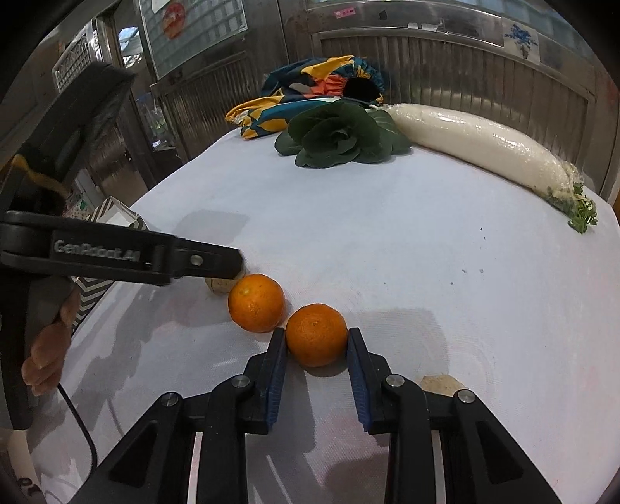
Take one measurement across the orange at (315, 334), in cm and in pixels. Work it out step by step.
Actual size: about 3.0 cm
Endpoints: (310, 304), (322, 365)
Size in pixels = sqrt((322 - 310)^2 + (365 - 304)^2) = 62 px
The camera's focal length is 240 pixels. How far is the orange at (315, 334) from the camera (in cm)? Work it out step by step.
Depth = focal length * actual size / size in pixels = 240 * 3.0 / 62 = 11.6 cm
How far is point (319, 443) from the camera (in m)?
0.095
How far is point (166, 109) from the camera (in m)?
0.778
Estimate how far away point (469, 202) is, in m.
0.190
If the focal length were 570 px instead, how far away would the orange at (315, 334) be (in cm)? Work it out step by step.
Depth = focal length * actual size / size in pixels = 570 * 3.0 / 62 = 27.6 cm
